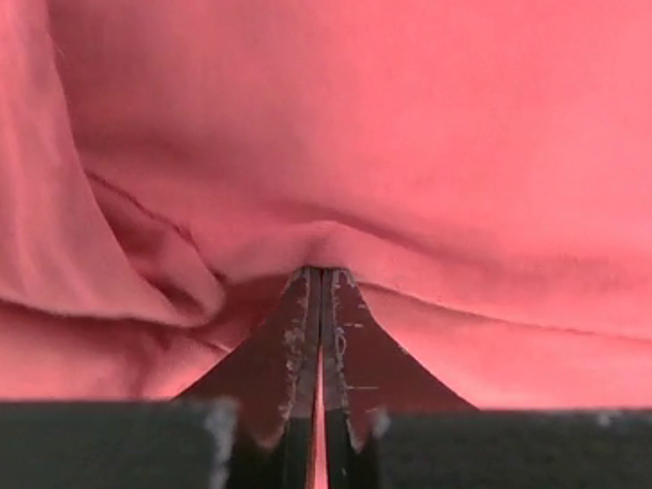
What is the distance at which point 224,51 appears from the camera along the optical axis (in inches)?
5.19

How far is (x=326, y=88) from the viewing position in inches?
5.35

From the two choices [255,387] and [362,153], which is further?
[362,153]

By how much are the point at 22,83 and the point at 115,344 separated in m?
0.058

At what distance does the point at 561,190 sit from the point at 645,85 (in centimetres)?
2.7

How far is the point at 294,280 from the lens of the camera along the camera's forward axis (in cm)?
13.5

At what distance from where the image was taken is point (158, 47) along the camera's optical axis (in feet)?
0.430

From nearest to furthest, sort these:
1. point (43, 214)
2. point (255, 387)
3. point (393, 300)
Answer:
point (255, 387)
point (43, 214)
point (393, 300)

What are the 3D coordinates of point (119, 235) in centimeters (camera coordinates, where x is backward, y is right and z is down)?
(-13.9, -4.2, -0.2)

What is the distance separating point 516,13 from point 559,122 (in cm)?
2.4

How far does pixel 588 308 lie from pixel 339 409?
0.307 feet

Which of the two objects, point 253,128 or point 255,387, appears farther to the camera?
point 253,128

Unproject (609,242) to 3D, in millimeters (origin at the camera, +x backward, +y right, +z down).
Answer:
(-149, 61, -1)

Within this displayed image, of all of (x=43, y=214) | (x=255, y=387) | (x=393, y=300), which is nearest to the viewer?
(x=255, y=387)

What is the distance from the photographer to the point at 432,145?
5.54 inches

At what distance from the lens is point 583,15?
132mm

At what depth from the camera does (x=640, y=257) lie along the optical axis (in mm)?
150

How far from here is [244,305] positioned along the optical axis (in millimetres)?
150

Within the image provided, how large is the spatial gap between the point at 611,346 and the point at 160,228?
0.337 feet

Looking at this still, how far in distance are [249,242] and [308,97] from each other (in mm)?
32

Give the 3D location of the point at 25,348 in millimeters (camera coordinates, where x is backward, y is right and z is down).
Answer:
(-144, -62, 21)

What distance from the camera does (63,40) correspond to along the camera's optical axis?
12.9cm
